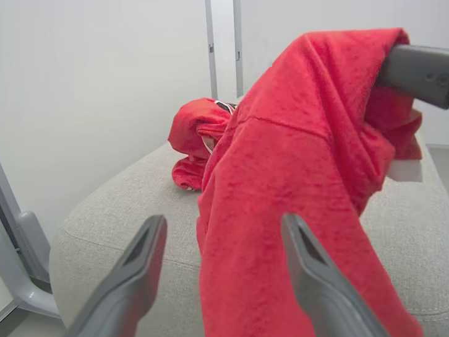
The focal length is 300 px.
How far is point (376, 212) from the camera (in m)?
0.347
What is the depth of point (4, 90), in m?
0.567
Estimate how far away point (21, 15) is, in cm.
57.2
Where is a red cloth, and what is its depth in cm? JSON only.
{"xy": [200, 119], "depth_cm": 35.1}
